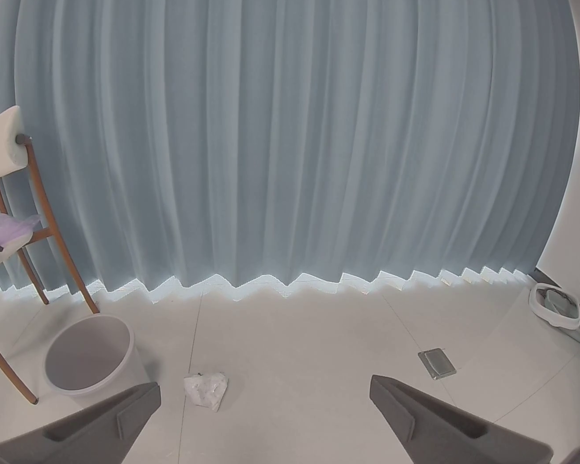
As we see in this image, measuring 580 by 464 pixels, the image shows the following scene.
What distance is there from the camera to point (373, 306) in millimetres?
837

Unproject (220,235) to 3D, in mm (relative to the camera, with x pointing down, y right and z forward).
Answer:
(8, -258, 840)

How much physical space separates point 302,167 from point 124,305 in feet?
2.781

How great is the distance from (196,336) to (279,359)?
11.20 inches

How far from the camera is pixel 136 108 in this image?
0.606m

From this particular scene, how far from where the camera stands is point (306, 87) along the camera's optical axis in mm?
645

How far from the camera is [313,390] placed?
513 millimetres

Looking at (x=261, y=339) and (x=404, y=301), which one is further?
(x=404, y=301)

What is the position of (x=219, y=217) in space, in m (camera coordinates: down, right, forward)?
(-0.058, -0.254, 0.815)

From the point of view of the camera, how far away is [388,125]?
0.744 m

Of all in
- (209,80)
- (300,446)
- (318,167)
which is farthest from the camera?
(318,167)

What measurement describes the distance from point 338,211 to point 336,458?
771 mm

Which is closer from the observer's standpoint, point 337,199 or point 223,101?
point 223,101

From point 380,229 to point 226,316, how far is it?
0.690 metres

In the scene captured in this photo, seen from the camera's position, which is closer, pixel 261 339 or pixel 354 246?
pixel 261 339

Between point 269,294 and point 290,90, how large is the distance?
715 millimetres

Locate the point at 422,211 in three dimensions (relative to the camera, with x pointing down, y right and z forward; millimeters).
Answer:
(-98, 550, 900)

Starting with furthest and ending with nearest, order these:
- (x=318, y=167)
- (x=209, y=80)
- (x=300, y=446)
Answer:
(x=318, y=167) > (x=209, y=80) > (x=300, y=446)

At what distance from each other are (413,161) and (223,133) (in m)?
0.666

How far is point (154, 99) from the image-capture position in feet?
1.929

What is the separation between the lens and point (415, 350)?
0.644m

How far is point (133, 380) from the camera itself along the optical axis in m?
0.341

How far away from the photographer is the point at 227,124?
2.156ft
